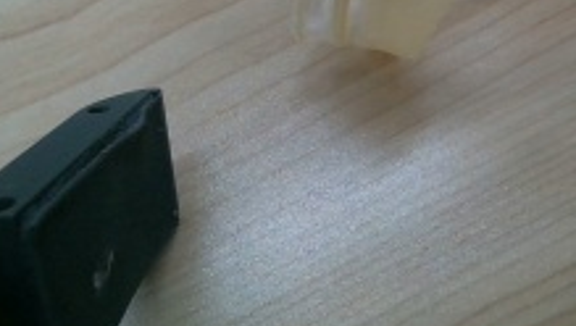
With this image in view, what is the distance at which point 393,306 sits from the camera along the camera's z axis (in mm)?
97

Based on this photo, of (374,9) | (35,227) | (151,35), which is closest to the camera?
(35,227)

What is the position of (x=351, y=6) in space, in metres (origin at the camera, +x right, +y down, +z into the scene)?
(0.011, -0.026, 0.093)

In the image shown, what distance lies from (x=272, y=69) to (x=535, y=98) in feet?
0.171

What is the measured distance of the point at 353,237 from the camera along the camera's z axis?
0.334 feet

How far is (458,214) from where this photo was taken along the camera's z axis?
0.101 m

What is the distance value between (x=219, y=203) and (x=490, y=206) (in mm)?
49

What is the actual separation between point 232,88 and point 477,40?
50 mm

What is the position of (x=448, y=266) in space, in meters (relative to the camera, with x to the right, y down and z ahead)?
(0.028, 0.018, 0.098)

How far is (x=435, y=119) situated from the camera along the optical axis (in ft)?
0.350

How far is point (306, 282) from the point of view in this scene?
0.100m

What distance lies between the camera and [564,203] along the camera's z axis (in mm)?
99

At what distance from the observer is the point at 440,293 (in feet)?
0.318

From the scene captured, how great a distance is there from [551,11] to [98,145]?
0.303 ft

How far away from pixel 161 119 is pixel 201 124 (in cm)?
3.3

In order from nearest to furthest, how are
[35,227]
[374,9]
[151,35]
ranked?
[35,227], [374,9], [151,35]

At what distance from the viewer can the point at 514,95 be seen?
0.106 metres

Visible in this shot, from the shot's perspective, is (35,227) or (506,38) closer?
(35,227)

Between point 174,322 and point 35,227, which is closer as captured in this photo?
point 35,227

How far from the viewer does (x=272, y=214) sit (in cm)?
10.5

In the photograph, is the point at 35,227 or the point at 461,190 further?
the point at 461,190

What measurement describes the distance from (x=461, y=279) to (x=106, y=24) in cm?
8.6

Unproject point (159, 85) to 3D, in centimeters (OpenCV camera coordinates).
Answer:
(-2.4, -1.5, 11.6)
